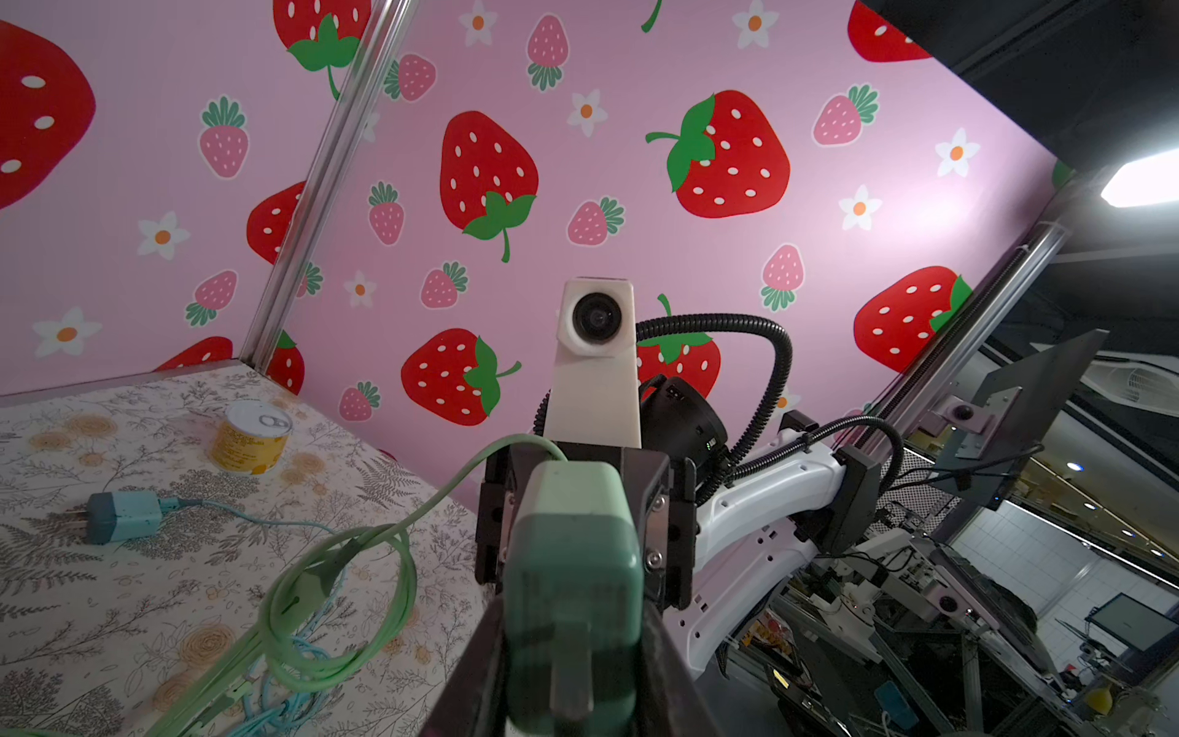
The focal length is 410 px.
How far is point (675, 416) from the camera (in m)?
0.268
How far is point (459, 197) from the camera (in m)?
0.697
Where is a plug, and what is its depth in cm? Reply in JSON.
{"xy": [124, 515], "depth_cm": 38.8}
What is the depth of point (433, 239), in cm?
71.5
